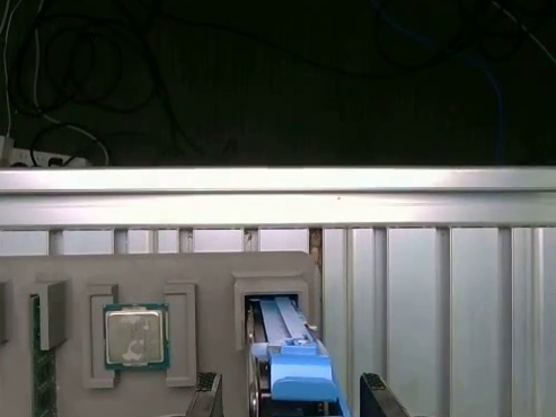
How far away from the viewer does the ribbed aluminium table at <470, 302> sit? Approx. 0.281m
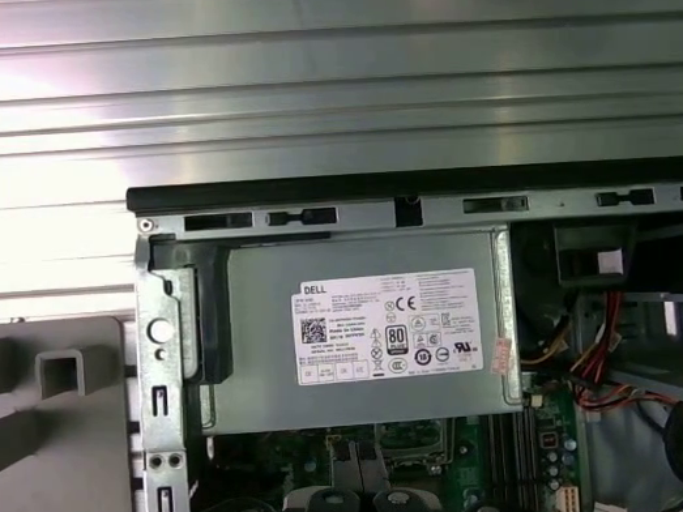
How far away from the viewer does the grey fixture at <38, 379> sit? Approx. 0.313m
